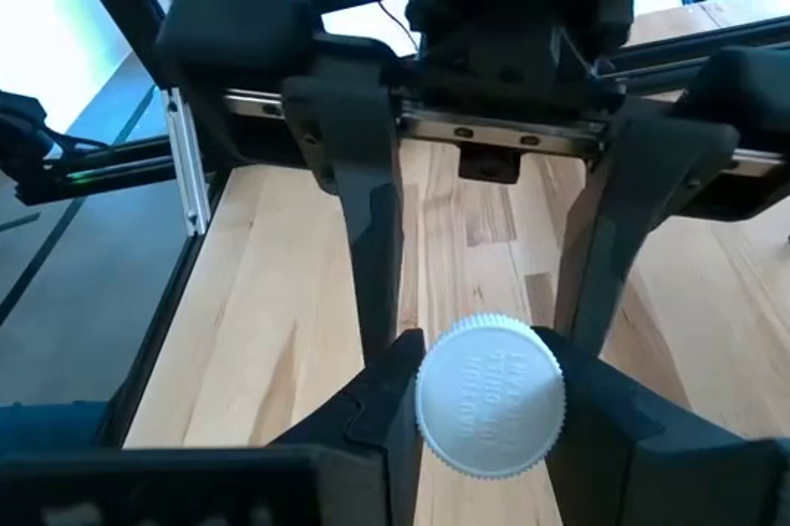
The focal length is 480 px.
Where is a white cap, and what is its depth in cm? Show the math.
Pixel: (488, 394)
Endpoints: (491, 313), (491, 478)
Apparent size = 478 - 313 = 165 px
Physical size ≈ 2.8 cm
Depth = focal length * physical size / apparent size = 480 * 2.8 / 165 = 8.1 cm
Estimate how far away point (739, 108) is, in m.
0.129
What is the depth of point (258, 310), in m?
0.414
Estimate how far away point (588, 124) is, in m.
0.135
